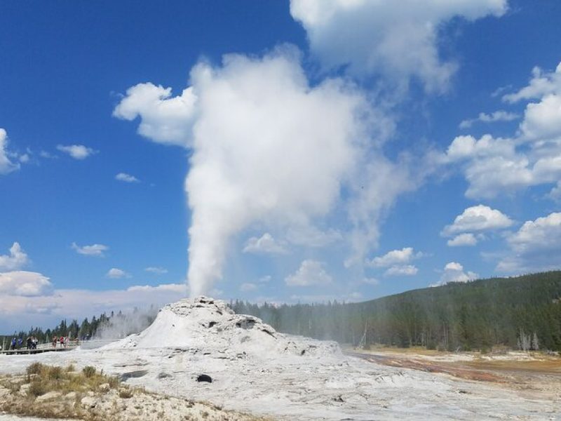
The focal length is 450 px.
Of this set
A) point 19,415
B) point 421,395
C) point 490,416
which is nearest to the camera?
point 19,415

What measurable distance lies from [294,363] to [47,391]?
706 inches

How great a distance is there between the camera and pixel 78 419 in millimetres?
14469

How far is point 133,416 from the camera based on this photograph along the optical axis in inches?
599

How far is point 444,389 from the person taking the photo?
1065 inches

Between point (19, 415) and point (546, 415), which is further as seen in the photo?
point (546, 415)

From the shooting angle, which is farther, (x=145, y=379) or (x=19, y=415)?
(x=145, y=379)

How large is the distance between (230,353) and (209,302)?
9042mm

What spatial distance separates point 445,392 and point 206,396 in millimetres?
13630

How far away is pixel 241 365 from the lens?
29.8 metres

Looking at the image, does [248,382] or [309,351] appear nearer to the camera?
[248,382]

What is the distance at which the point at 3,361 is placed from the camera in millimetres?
27375

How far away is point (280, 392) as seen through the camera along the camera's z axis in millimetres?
24141

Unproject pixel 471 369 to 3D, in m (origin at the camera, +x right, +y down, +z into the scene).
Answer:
(19.63, 16.32, 46.50)

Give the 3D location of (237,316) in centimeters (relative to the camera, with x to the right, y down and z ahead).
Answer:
(-356, 878, 3741)

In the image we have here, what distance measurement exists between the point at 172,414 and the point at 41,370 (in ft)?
22.1

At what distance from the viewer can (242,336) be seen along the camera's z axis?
114 feet

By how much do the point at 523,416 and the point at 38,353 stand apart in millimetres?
32571

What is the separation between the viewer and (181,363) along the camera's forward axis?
95.2 ft

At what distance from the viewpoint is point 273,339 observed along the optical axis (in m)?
35.5

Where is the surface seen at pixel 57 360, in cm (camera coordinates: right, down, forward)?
(-1349, 904, 2734)

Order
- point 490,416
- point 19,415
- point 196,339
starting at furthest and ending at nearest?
1. point 196,339
2. point 490,416
3. point 19,415

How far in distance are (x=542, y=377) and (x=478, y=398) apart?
23.8m
